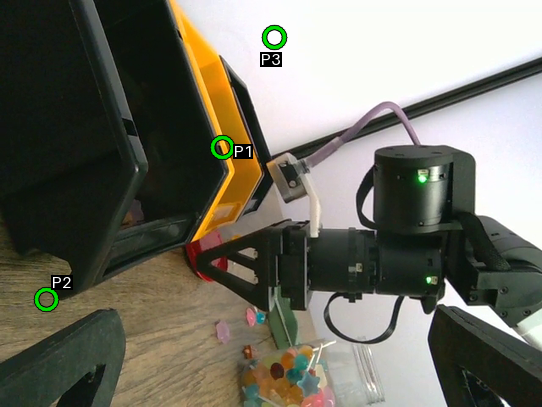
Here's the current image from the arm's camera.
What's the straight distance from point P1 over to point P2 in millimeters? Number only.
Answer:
144
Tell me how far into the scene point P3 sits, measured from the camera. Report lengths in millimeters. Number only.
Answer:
538
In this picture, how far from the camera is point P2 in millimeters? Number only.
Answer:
159
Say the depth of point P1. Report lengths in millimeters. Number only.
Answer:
247
